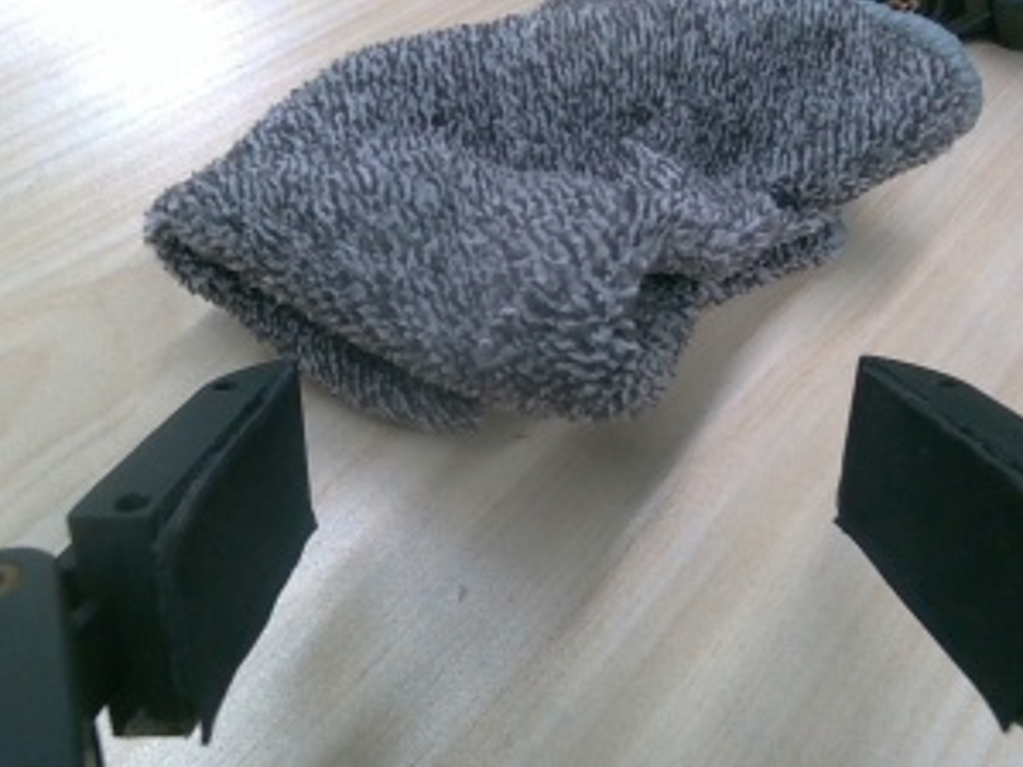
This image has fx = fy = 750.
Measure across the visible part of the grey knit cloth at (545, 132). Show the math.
True span ≈ 6.9 cm
Edges: (463, 28), (693, 322)
Span in pixels = sqrt((693 - 463)^2 + (322 - 28)^2) = 373 px
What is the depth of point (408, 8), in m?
0.212
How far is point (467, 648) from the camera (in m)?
0.127
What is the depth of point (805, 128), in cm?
14.8
